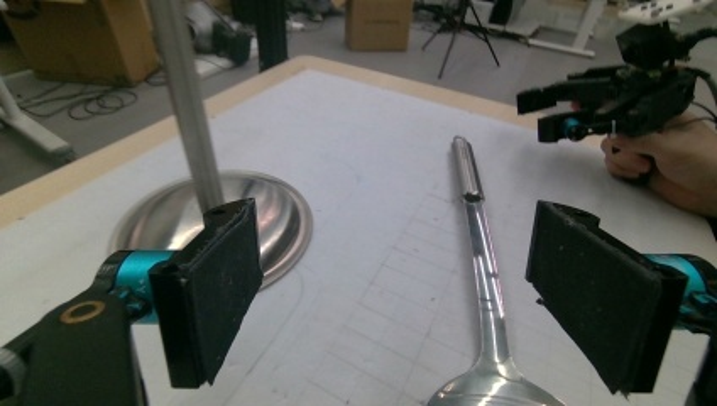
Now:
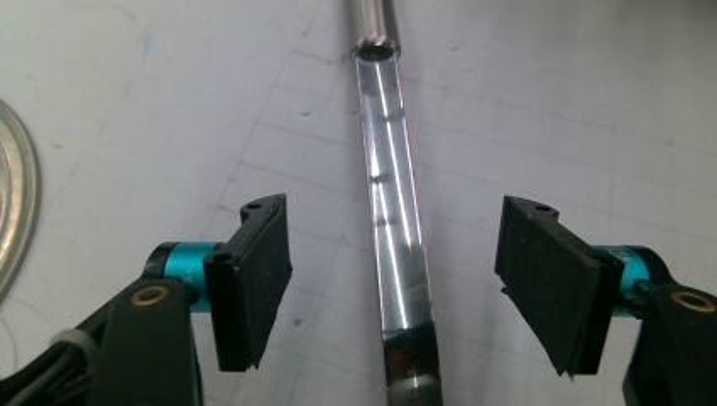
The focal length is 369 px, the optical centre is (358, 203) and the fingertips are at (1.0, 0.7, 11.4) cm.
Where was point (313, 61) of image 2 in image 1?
[438, 200]
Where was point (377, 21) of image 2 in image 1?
[472, 184]
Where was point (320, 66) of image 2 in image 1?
[442, 203]
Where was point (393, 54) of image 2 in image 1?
[481, 200]
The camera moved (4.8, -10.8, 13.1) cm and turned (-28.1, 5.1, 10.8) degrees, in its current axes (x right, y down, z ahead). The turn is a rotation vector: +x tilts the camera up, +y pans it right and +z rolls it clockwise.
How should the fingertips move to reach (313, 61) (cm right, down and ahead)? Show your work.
In image 1: (438, 200)
Lens distortion: small
With the camera's turn undone = (438, 200) rotated by (28.1, -5.1, -10.8) degrees = (392, -10)
Shift in x = 392 − 313 = 79 px
Pixels from centre = 392 − 358 = 34 px
Depth = (focal length × move right − pixels from centre × move ahead) ÷ shift = (369 × 4.8 − 34 × 13.1) ÷ 79 = (1771.2 − 445.4) ÷ 79 = 1325.8 ÷ 79 = 16.8 cm
Right of the camera = (x − centre x) × depth ÷ focal length = (313 − 358) × 16.8 ÷ 369 = -2.0 cm
Down from the camera = (y − centre y) × depth ÷ focal length = (61 − 203) × 16.8 ÷ 369 = -6.5 cm
From the fingertips = (right, down, depth) − fingertips = (-2.0, -6.5, 16.8) − (1.0, 0.7, 11.4) = (-3.0, -7.2, 5.4) cm
Would closing now pinch that exact spot? no
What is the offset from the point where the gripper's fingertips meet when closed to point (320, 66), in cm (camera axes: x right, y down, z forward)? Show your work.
In image 1: (442, 203)
Lens distortion: small
With the camera's turn undone = (442, 203) rotated by (28.1, -5.1, -10.8) degrees = (397, -7)
Shift in x = 397 − 320 = 77 px
Pixels from centre = 397 − 358 = 39 px
Depth = (focal length × move right − pixels from centre × move ahead) ÷ shift = (369 × 4.8 − 39 × 13.1) ÷ 77 = (1771.2 − 510.9) ÷ 77 = 1260.3 ÷ 77 = 16.4 cm
Right of the camera = (x − centre x) × depth ÷ focal length = (320 − 358) × 16.4 ÷ 369 = -1.7 cm
Down from the camera = (y − centre y) × depth ÷ focal length = (66 − 203) × 16.4 ÷ 369 = -6.1 cm
From the fingertips = (right, down, depth) − fingertips = (-1.7, -6.1, 16.4) − (1.0, 0.7, 11.4) = (-2.7, -6.8, 5.0) cm
Would closing now pinch that exact spot? no
